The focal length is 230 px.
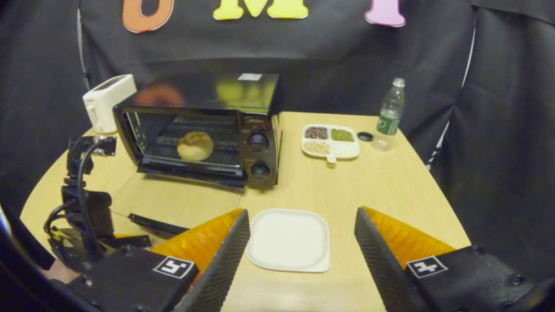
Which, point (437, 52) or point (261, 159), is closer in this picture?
point (261, 159)

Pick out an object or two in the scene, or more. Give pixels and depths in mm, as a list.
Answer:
- white square plate (288, 240): 369 mm

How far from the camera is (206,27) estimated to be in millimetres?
651

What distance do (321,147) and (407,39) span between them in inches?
23.59

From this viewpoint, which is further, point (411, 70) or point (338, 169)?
point (411, 70)

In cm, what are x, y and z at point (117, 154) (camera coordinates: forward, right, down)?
(54.7, -49.9, 1.7)

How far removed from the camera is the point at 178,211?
0.416 metres

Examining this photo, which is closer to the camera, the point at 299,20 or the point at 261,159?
the point at 261,159

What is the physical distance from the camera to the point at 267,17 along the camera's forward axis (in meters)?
0.628

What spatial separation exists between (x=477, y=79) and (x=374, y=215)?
3.113ft

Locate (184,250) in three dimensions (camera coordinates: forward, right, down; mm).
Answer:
(98, -49, 58)

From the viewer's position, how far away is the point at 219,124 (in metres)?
0.608

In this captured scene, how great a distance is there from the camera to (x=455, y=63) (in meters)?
0.627

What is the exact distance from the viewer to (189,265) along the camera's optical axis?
0.259ft

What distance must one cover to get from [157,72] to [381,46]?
0.914 meters

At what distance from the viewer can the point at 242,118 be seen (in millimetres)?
358

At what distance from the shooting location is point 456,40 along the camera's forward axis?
21.86 inches

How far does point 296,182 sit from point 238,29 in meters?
0.633
